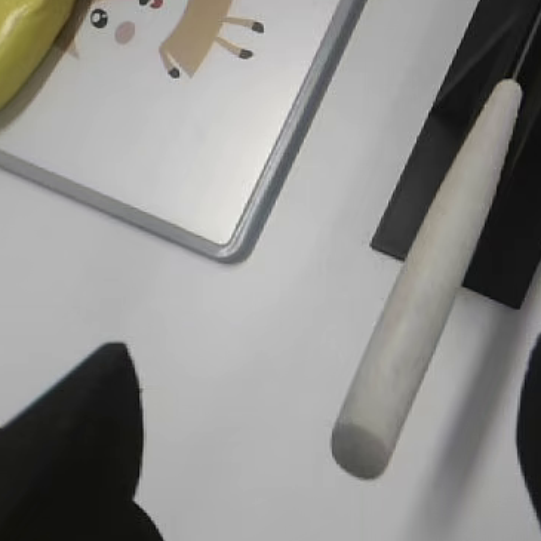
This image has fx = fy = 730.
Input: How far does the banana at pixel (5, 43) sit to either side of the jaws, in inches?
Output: left by 6.3 inches
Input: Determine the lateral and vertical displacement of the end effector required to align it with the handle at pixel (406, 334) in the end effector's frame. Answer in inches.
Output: right by 0.9 inches and down by 1.5 inches
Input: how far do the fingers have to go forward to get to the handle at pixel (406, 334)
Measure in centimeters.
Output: about 8.2 centimeters
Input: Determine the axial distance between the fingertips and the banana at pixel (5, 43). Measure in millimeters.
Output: about 283 millimeters
